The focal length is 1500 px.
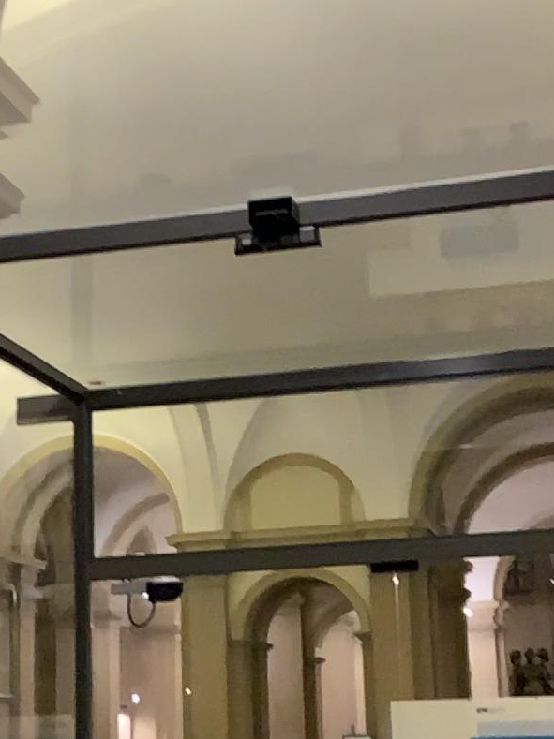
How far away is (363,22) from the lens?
11.2 feet

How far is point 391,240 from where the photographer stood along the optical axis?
479 centimetres

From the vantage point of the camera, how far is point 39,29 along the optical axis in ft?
11.3

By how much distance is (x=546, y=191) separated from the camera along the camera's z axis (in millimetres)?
4306

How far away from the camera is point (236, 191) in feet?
14.3

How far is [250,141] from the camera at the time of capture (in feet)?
13.3
